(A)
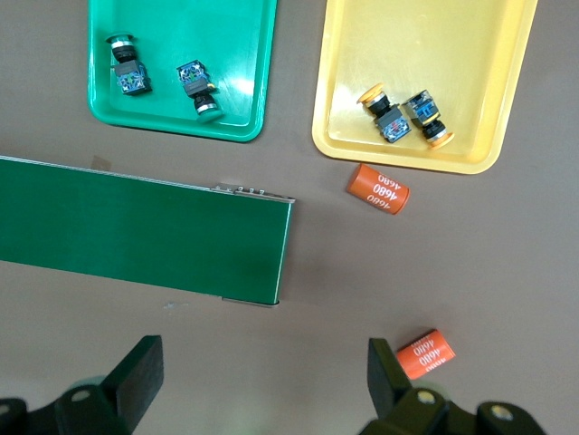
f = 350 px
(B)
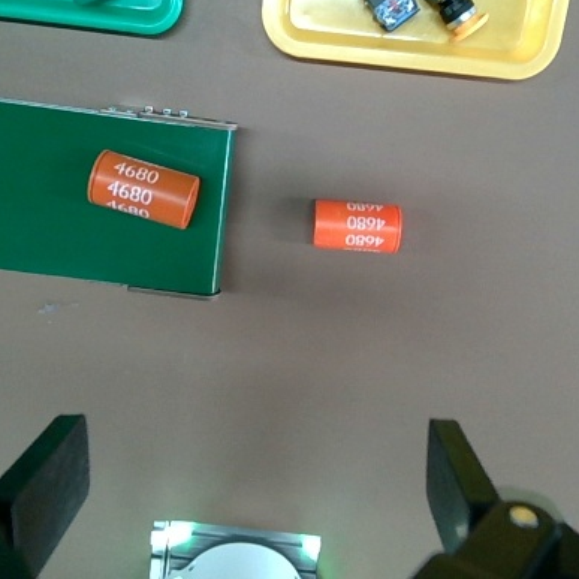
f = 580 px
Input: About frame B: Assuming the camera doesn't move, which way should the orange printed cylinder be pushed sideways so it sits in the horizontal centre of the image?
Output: right
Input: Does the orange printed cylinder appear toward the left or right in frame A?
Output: right
